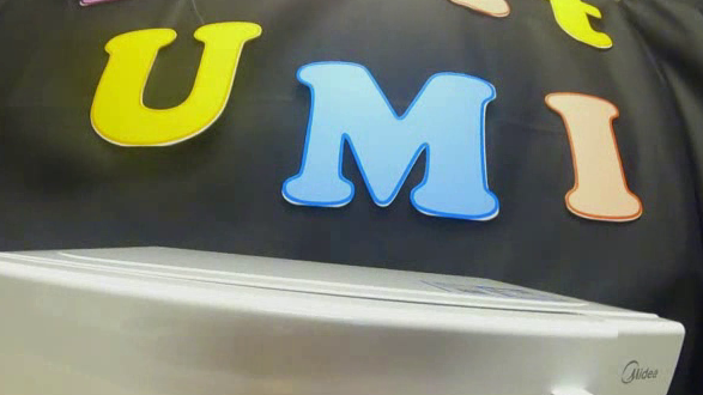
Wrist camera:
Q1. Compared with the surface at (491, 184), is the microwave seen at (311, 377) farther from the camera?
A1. no

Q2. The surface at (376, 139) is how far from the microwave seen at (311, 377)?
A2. around 53.6 centimetres

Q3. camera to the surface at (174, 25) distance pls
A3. around 65.6 centimetres

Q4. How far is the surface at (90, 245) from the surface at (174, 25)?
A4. around 50.7 centimetres

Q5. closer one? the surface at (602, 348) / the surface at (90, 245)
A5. the surface at (602, 348)

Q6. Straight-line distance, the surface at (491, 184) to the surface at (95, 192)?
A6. around 63.6 centimetres

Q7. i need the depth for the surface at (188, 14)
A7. around 66.9 centimetres

